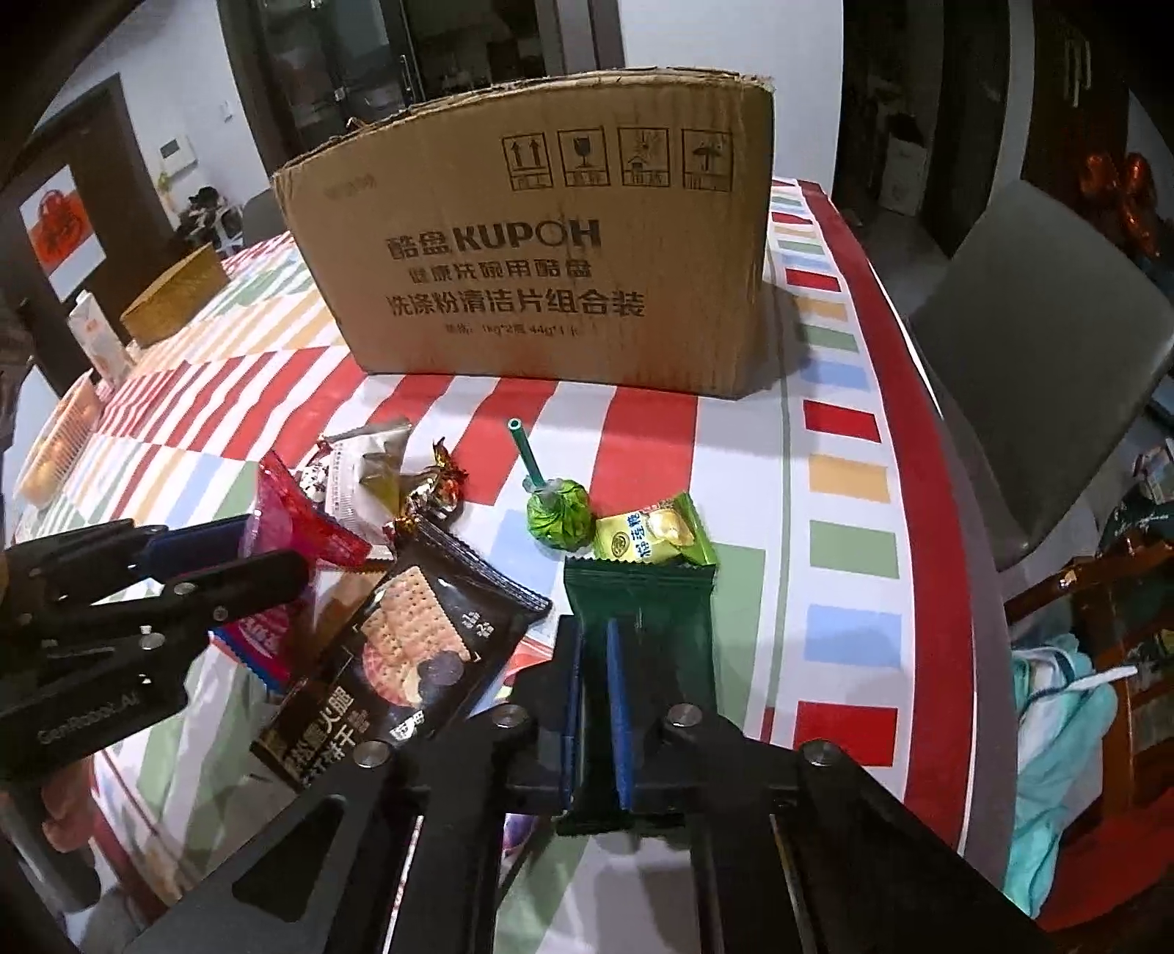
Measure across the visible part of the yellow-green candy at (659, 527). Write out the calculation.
True size ≈ 4.1 cm
Edge pixels: (595, 526), (705, 529)
Apparent size = √((705 − 595)² + (529 − 526)²) = 110 px
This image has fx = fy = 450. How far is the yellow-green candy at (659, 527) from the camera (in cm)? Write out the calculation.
Distance from the camera = focal length × true size ÷ apparent size = 450 × 4.1 ÷ 110 = 16.8 cm
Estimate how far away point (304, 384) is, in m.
0.270
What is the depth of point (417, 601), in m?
0.149
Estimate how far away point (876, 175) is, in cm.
206.5
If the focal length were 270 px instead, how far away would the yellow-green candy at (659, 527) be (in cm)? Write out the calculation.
Distance from the camera = focal length × true size ÷ apparent size = 270 × 4.1 ÷ 110 = 10.1 cm
